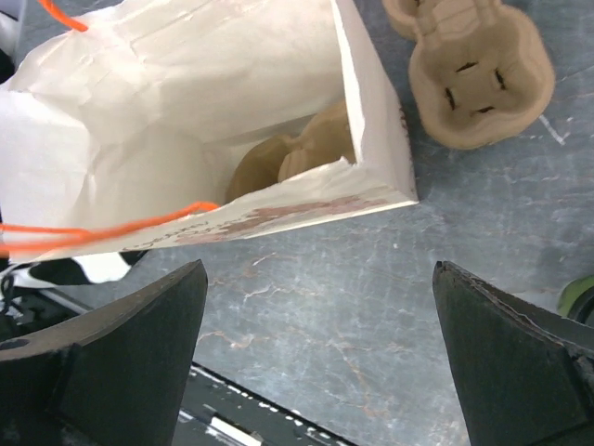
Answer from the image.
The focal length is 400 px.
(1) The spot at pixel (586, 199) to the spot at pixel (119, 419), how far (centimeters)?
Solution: 41.2cm
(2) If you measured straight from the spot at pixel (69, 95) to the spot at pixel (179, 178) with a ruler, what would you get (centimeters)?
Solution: 12.6cm
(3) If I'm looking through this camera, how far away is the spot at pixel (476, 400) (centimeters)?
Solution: 10.5cm
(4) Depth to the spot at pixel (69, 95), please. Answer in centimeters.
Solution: 27.0cm
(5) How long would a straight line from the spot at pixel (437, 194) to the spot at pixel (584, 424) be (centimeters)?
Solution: 36.3cm
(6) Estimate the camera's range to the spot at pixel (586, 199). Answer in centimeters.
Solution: 35.4cm
